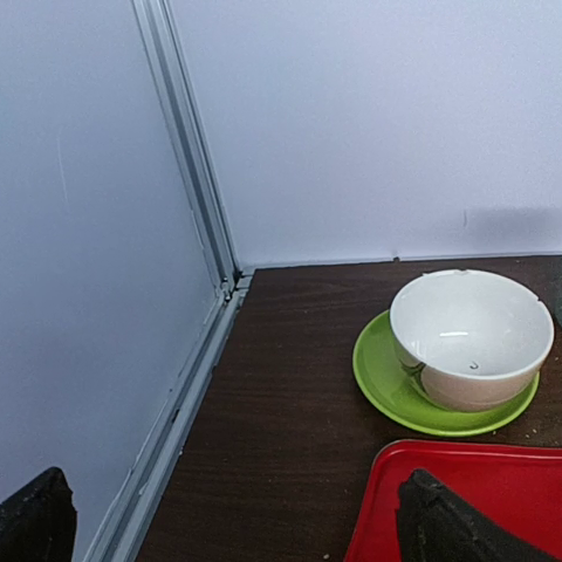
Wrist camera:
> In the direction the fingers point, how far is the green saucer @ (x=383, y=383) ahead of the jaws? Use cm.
15.8 centimeters
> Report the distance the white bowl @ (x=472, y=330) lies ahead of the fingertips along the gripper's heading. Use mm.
170 millimeters
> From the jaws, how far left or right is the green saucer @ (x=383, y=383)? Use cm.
11.0 centimeters right
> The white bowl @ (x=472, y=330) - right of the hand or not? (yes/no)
Yes
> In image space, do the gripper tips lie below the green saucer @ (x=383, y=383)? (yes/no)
Yes
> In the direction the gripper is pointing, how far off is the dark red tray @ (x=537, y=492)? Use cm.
4.4 centimeters
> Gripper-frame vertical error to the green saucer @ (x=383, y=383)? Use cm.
8.6 centimeters down
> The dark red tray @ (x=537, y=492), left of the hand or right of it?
Right
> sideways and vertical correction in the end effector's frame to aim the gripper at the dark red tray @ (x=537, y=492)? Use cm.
18.9 centimeters right, 9.7 centimeters down
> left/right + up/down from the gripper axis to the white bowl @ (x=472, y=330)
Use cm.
18.6 centimeters right, 5.1 centimeters down
